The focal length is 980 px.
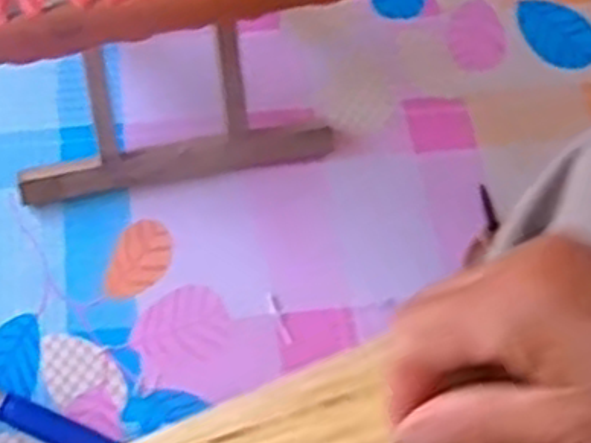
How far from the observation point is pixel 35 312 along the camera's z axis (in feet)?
2.69

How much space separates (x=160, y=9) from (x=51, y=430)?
345 millimetres

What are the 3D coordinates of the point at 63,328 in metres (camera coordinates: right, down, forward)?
(-0.195, 0.089, 0.817)

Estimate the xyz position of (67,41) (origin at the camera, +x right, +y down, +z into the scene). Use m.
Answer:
(-0.154, -0.121, 0.642)

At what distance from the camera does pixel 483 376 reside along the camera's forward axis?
0.29m

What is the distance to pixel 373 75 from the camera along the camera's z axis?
0.93 metres

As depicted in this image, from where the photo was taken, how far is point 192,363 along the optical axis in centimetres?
81.9

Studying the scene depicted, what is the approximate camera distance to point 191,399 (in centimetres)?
81.0

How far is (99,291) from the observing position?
0.84 metres

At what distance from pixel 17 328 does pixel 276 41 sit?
0.35 m

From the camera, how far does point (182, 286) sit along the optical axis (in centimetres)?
84.3

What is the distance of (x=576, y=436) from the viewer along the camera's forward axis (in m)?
0.28

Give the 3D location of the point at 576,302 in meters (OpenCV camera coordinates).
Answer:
(0.072, 0.020, 0.270)

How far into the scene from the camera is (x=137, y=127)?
35.02 inches

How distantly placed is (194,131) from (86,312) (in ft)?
0.65
